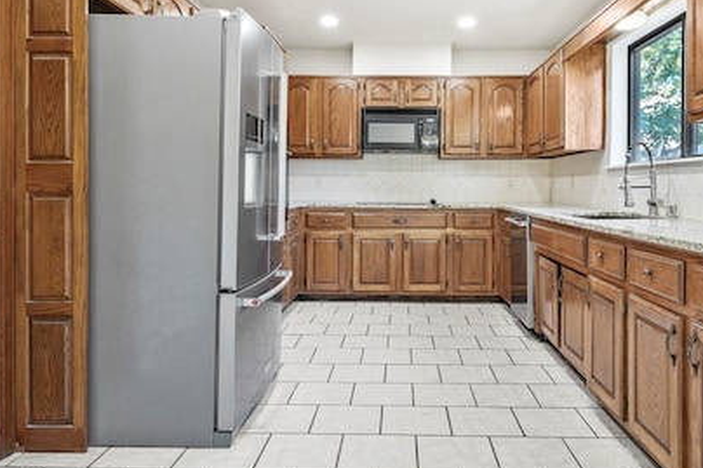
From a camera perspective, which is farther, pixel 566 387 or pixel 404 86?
pixel 404 86

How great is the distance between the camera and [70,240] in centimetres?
216

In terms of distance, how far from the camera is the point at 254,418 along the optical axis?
249 centimetres

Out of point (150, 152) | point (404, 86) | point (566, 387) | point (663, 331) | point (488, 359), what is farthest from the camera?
point (404, 86)

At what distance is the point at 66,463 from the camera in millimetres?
2149

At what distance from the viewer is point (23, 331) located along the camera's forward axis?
2.18 m

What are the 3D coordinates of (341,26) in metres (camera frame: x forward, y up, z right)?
(4.61, 1.92, -0.08)

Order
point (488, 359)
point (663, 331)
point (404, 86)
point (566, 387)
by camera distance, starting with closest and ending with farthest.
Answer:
1. point (663, 331)
2. point (566, 387)
3. point (488, 359)
4. point (404, 86)

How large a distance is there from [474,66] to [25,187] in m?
4.42

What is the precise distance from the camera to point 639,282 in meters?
1.93

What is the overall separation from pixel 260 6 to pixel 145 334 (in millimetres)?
3007

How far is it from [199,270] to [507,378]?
1.79 m

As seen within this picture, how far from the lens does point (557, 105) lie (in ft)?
13.3

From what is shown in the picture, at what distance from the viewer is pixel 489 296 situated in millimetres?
4883

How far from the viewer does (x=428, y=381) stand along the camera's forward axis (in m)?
2.88

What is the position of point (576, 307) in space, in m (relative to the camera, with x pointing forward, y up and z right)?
(2.70, -0.39, 1.23)

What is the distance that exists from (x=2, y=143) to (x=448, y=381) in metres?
2.36

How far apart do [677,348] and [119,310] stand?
2.12 meters

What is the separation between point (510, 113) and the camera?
4.99m

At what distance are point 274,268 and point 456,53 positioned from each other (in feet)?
12.1

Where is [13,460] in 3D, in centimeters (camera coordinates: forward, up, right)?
(219, -87, -131)

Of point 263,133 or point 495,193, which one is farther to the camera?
point 495,193

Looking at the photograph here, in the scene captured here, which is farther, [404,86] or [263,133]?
[404,86]
